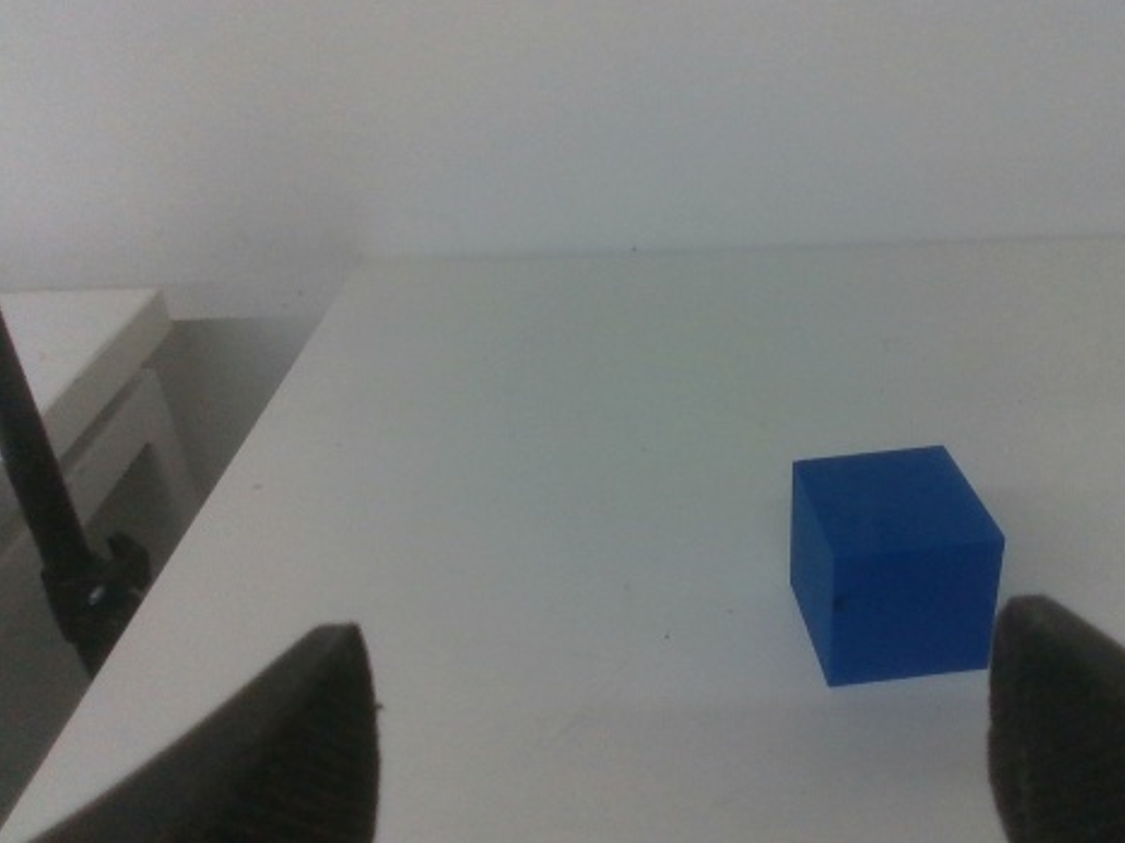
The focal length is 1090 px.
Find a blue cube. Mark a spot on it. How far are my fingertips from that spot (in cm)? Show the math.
Where the fingertips would meet: at (701, 675), depth ≈ 11.9 cm
Blue cube: at (892, 533), depth ≈ 31.2 cm
Ahead = object depth - fingertip depth = 31.2 - 11.9 = 19.3 cm
Right of the fingertips ≈ 6.1 cm
Down from the fingertips ≈ 0.6 cm
Distance = √(ahead² + right² + down²) = √(19.3² + 6.1² + 0.6²) = 20.2 cm
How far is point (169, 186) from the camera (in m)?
0.635
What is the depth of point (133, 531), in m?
0.626
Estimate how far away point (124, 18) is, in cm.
58.5
